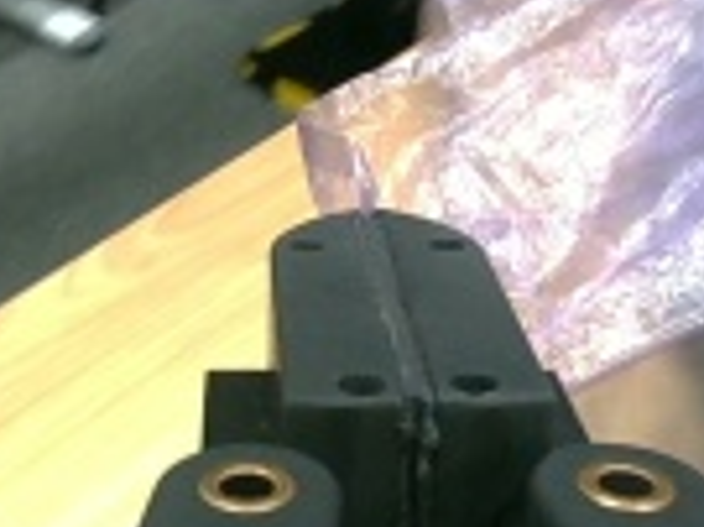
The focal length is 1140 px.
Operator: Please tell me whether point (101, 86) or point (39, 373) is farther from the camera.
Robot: point (101, 86)
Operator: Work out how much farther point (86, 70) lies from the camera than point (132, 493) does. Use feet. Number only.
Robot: 4.8
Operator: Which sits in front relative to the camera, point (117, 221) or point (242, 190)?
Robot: point (242, 190)
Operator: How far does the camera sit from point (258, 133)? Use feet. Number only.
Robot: 5.5
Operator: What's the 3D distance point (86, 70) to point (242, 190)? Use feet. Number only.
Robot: 4.7
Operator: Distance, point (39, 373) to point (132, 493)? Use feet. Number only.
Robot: 0.2
